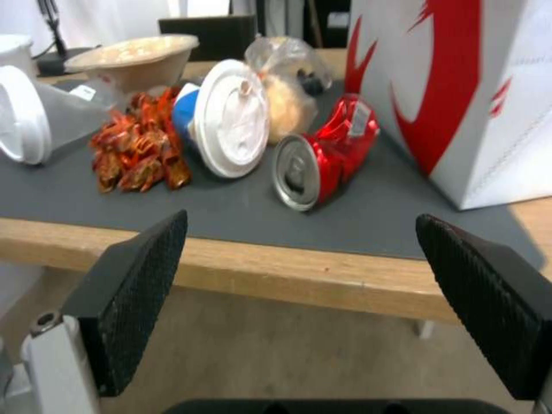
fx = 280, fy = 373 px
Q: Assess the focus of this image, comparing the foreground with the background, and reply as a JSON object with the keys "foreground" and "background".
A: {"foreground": "fairly sharp", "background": "blurry"}
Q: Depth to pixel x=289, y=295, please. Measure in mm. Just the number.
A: 221
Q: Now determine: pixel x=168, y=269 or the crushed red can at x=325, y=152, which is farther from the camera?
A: crushed red can at x=325, y=152
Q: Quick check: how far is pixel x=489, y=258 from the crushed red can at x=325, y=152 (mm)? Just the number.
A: 165
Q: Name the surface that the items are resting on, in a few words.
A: A dark grey mat on a wooden table
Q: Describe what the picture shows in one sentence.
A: Two black gripper fingers face a table holding a crushed red can, white-lidded cup, clear plastic bag, pile of reddish-brown wrapped items, other containers and a large red-and-white box.
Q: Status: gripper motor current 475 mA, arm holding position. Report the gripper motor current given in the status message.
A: 475 mA
